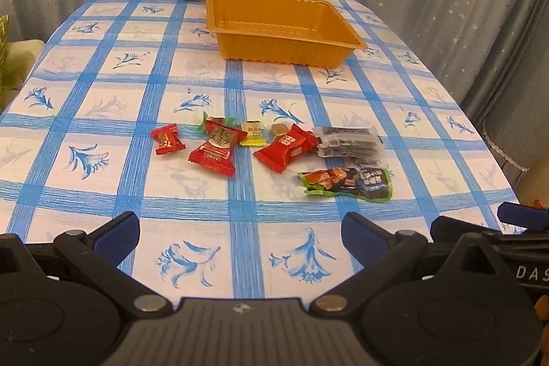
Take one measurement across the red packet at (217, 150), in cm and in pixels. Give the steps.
True span ≈ 5.5 cm
Edges: (209, 170), (228, 126)
Span in the image = sqrt((228 - 209)^2 + (170 - 126)^2) = 48 px
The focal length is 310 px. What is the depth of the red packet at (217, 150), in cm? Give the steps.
Distance from the camera = focal length * true span / span in the image = 310 * 5.5 / 48 = 35.5 cm
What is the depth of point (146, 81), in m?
0.438
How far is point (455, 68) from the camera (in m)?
1.092
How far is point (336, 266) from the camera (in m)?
0.268
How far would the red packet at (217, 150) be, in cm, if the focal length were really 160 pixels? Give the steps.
Distance from the camera = focal length * true span / span in the image = 160 * 5.5 / 48 = 18.3 cm
